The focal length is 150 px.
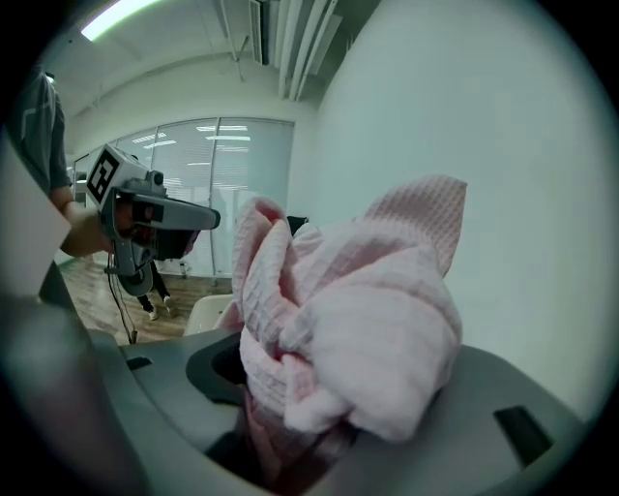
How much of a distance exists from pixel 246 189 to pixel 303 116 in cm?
129.3

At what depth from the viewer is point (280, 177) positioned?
1849mm

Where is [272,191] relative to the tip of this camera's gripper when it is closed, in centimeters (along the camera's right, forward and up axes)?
(-51.1, 177.1, 80.4)

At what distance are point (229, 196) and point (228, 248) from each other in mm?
735

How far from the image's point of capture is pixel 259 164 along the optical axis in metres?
1.742

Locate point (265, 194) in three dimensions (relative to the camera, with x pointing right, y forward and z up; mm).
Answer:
(-608, 1868, 710)

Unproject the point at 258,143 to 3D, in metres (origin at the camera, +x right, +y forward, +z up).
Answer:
(-0.692, 1.661, 1.374)

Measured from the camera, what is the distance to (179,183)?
1.528 m

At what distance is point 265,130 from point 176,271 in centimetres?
241.5

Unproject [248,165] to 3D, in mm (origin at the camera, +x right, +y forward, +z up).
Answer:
(-830, 1714, 1085)

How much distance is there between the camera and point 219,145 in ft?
5.073

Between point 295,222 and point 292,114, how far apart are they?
1.522 m

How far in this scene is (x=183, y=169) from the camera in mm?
1488

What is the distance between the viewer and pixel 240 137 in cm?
157.9

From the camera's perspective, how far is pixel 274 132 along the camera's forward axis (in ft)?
5.426

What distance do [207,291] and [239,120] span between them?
2.300 metres

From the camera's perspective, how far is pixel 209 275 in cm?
190.3

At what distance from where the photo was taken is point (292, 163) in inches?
70.84

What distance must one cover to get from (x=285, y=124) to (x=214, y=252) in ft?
6.795

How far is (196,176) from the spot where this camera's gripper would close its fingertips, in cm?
233.7
